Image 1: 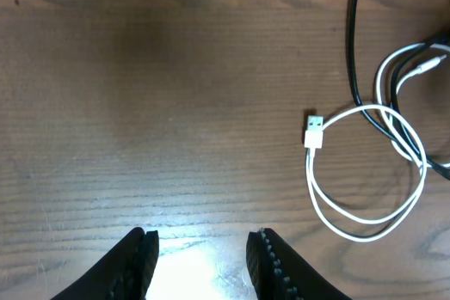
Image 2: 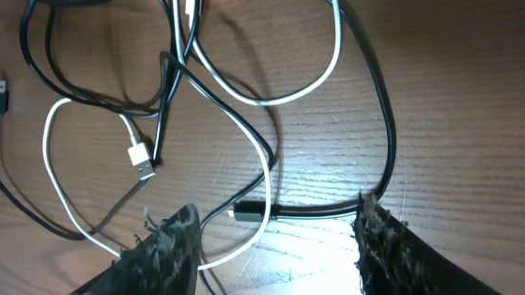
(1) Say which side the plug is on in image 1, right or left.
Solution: right
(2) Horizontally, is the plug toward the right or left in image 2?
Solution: left
